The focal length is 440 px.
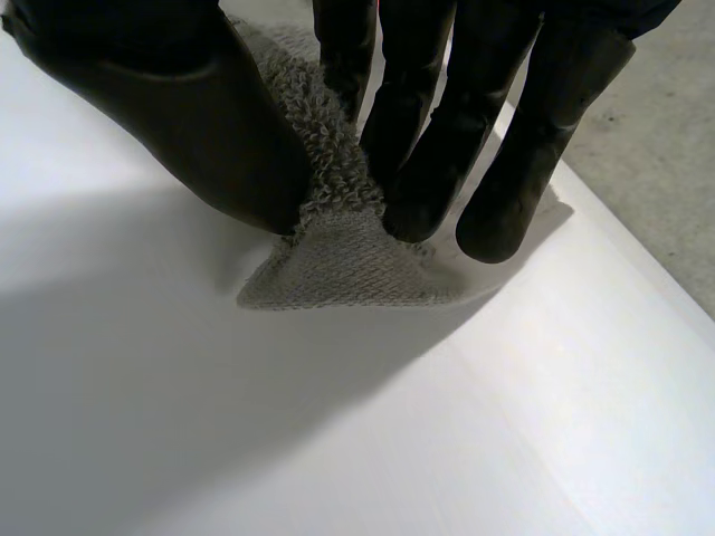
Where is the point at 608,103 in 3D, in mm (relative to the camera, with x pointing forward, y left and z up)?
(586, -342, 217)

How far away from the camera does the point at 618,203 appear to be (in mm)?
603

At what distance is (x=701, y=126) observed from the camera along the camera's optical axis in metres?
0.535

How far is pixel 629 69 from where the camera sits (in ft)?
1.855

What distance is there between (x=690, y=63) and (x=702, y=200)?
0.167 metres

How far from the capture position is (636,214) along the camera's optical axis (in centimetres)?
59.3

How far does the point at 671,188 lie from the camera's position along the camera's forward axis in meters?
0.564

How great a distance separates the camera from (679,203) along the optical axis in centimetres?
56.1

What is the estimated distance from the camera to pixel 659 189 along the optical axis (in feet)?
1.874

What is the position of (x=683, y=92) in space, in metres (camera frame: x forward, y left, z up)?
(0.539, -0.407, 0.213)

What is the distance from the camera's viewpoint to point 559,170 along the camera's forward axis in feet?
1.942

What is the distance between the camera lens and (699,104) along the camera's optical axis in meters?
0.531

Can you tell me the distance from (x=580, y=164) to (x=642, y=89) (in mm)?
114

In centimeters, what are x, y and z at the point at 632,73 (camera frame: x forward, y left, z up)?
(56.5, -36.2, 24.8)
